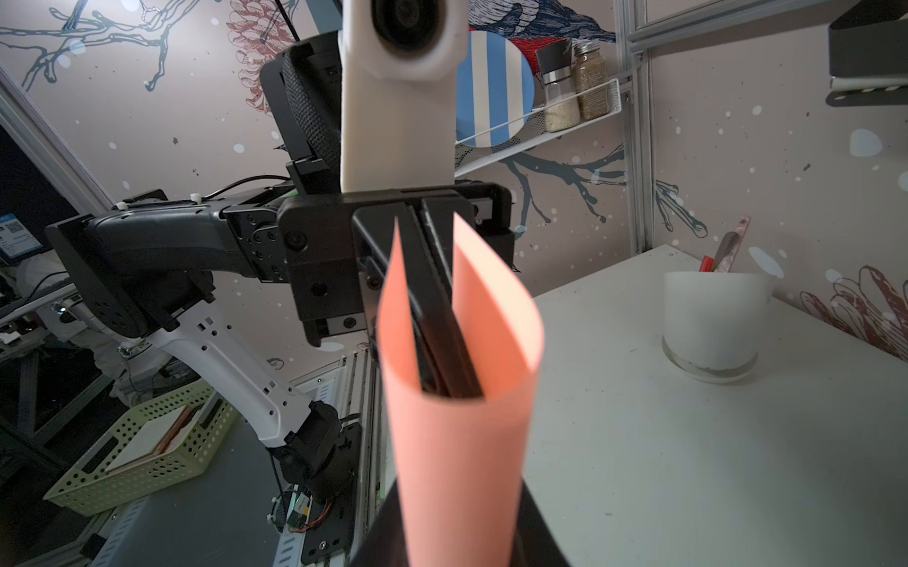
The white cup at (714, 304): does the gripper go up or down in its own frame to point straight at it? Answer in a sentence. In the gripper frame, the vertical direction toward the white cup at (714, 304) is down.
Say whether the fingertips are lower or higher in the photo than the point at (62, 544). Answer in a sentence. The fingertips are higher in the photo.
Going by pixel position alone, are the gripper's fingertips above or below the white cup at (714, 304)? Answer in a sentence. The gripper's fingertips appear below the white cup at (714, 304) in the photo.
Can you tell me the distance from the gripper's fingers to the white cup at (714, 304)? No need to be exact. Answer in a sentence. The white cup at (714, 304) is located 44 cm from the end effector's fingertips.
